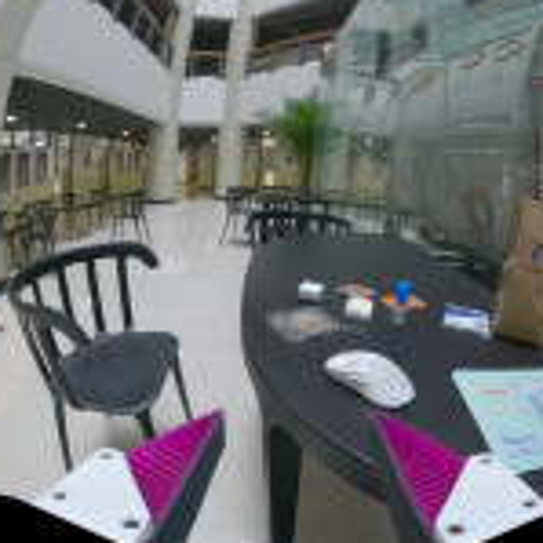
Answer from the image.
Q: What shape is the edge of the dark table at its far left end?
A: The edge is rounded there, curving smoothly without a sharp corner.
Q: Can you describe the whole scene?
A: A dark table stands in a bright indoor hall with pale floors, tall columns and a glass wall. On it are a white computer mouse, a brown paper bag, a light blue printed sheet and several small items. Black chairs stand around the hall, and there is a green palm-like plant in the background.
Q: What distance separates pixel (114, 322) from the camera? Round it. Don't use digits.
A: Two hundred twenty-eight centimetres.
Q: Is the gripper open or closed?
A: The gripper is open, with a wide gap between its two jaws.
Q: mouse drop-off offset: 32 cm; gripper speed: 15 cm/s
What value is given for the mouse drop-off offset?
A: The mouse drop-off offset is 32 cm.
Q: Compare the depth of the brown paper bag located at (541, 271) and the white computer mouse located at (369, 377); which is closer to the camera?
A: The white computer mouse.
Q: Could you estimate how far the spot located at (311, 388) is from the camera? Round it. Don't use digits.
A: Thirty-nine centimetres.
